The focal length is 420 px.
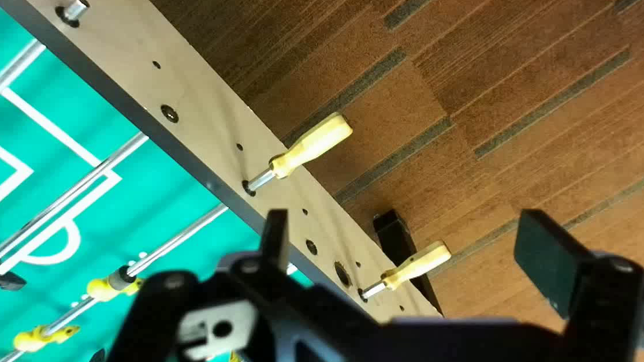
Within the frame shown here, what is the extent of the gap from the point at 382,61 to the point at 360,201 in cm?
62.4

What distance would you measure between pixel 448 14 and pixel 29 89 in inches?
51.89

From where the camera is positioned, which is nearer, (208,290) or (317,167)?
(208,290)

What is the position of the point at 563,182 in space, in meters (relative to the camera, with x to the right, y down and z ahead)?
(1.075, 0.005, 1.891)

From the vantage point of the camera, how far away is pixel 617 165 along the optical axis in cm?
185.8

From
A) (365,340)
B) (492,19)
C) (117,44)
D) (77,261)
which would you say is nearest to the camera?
(365,340)

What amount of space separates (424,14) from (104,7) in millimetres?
1181

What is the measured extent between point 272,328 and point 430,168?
1.777 m

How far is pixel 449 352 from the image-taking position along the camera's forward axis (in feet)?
0.286

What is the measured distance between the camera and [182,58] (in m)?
0.692

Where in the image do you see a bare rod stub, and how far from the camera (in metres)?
(75, 10), 0.467 metres

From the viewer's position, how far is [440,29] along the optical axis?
4.961ft

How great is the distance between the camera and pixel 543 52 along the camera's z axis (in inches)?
62.07

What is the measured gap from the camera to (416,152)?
5.776 ft

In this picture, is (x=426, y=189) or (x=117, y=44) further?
(x=426, y=189)

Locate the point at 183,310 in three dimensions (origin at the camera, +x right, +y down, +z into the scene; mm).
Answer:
(-32, 30, 98)

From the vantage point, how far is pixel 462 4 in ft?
4.841

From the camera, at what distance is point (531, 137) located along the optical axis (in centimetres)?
176.0
